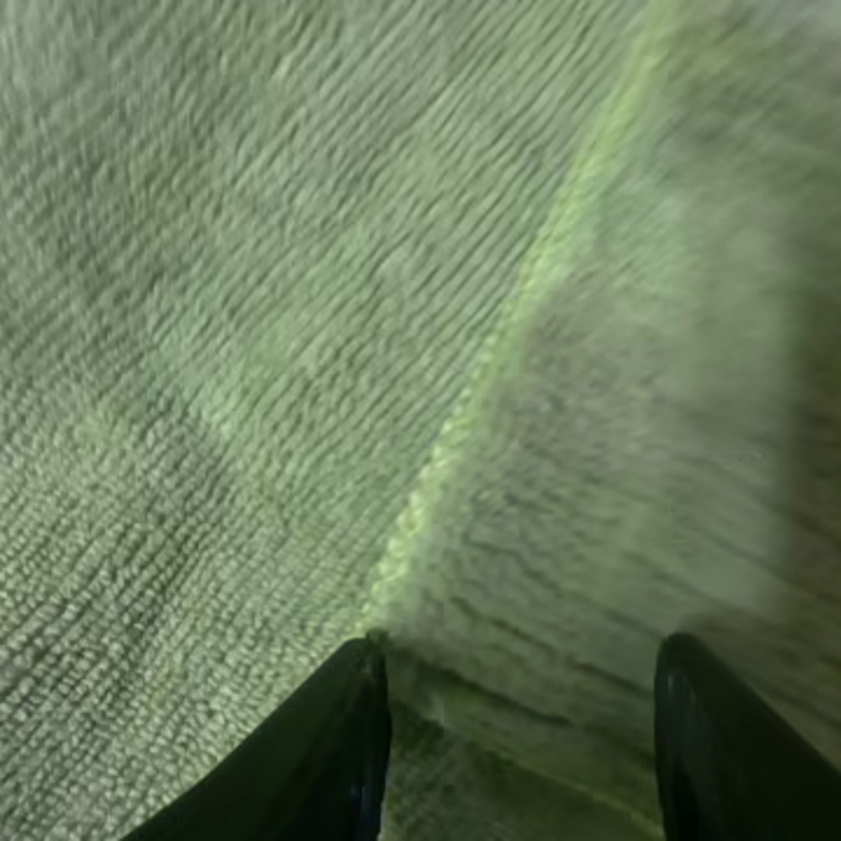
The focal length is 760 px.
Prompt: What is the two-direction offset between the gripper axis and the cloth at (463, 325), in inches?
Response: Move 0.3 in to the left and 1.5 in up.

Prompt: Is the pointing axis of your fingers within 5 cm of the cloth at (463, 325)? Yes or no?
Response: yes

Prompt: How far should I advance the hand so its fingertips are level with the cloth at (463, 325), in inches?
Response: The cloth at (463, 325): 1.3 in.

